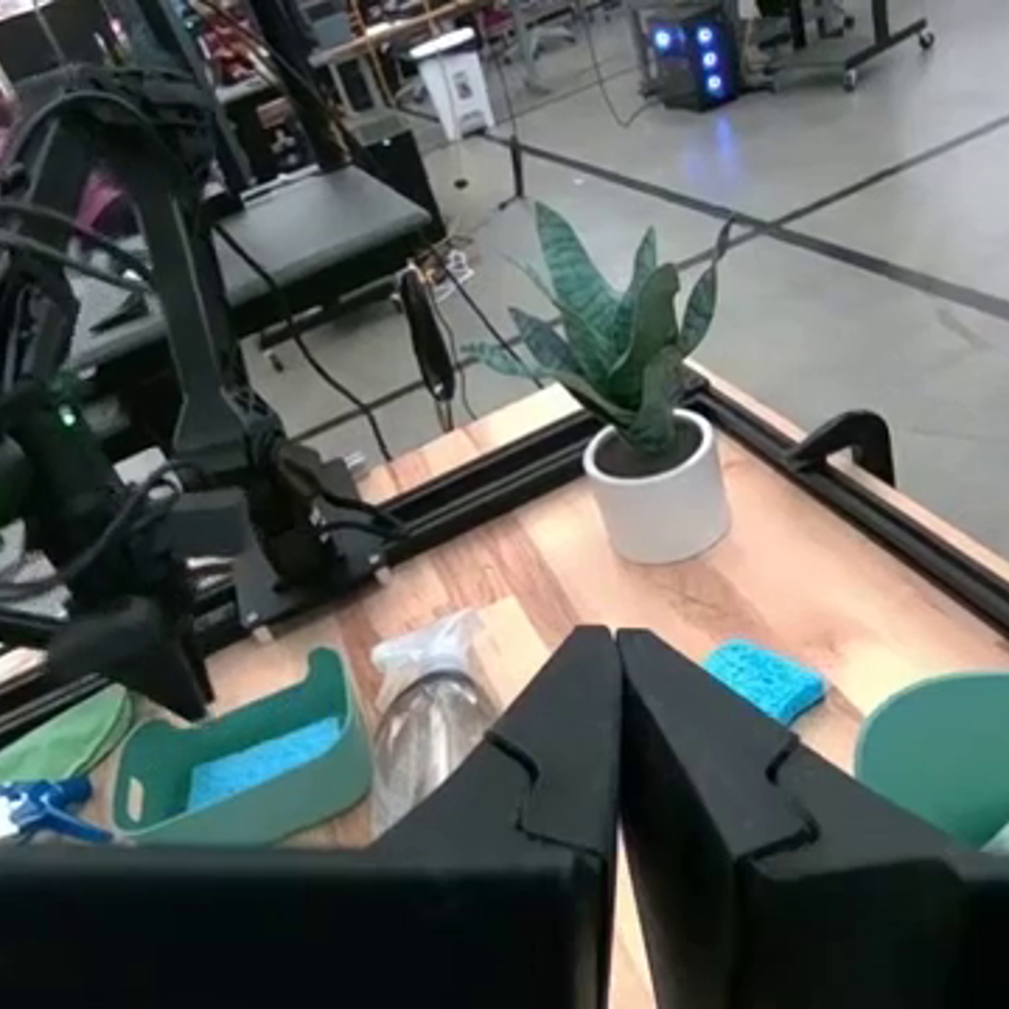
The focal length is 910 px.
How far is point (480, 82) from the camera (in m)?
5.749
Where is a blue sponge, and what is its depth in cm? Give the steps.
Location: (774, 685)
Edge pixels: (712, 654), (815, 705)
Span in pixels = √((815 − 712)² + (705 − 654)²) = 115 px
Physical span ≈ 6.6 cm
Distance from the camera = focal length × physical span ÷ span in pixels = 910 × 6.6 ÷ 115 = 52.2 cm
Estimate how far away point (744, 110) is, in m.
4.815
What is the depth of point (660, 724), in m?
0.079
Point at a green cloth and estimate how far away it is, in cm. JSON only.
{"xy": [60, 752], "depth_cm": 68.1}
